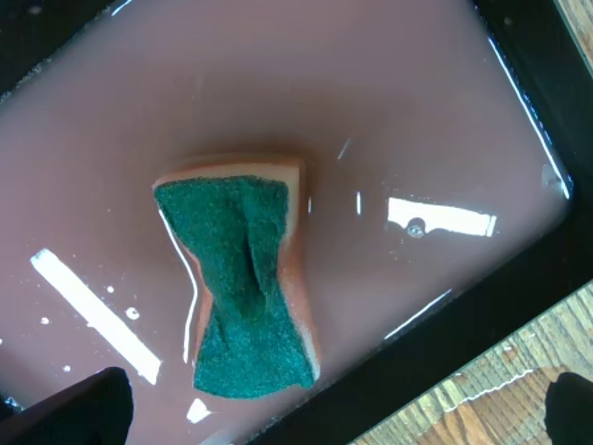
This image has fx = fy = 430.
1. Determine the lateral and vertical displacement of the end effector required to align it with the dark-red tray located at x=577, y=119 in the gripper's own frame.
Move the gripper 87 mm to the right and 43 mm up.
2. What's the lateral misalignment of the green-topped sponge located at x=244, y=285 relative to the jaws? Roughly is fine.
Close to 34 mm to the left.
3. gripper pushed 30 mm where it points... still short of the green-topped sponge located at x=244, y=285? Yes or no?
yes
